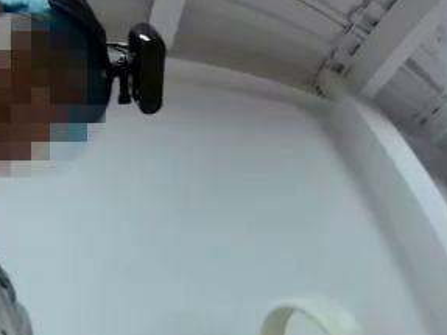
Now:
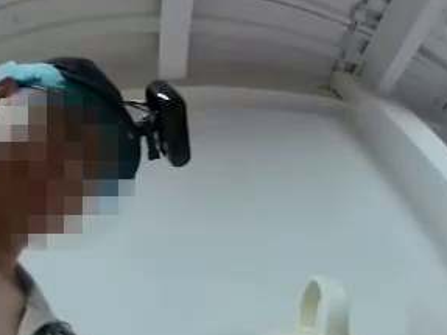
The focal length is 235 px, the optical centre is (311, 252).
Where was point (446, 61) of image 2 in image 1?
[431, 77]
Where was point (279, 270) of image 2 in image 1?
[236, 255]
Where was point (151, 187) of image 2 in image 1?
[117, 154]
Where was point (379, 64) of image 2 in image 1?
[366, 69]
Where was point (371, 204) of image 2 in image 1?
[336, 204]
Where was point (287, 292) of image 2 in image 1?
[241, 277]
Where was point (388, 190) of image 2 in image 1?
[355, 193]
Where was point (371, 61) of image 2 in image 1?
[359, 65]
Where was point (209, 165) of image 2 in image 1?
[185, 139]
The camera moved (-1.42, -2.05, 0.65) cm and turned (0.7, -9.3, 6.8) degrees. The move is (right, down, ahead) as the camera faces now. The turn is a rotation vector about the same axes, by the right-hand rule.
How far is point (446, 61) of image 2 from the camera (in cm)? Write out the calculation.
Same point in image 1: (431, 77)
Lens distortion: too large to triangulate
Estimated depth: about 192.5 cm
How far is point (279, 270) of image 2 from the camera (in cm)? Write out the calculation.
Same point in image 1: (236, 255)
Lens distortion: small
With the camera's turn undone = (236, 255) rotated by (-0.7, 9.3, -6.8) degrees = (277, 264)
Shift in y = 264 - 270 = -6 px, too small to triangulate
Estimated depth: about 85.4 cm
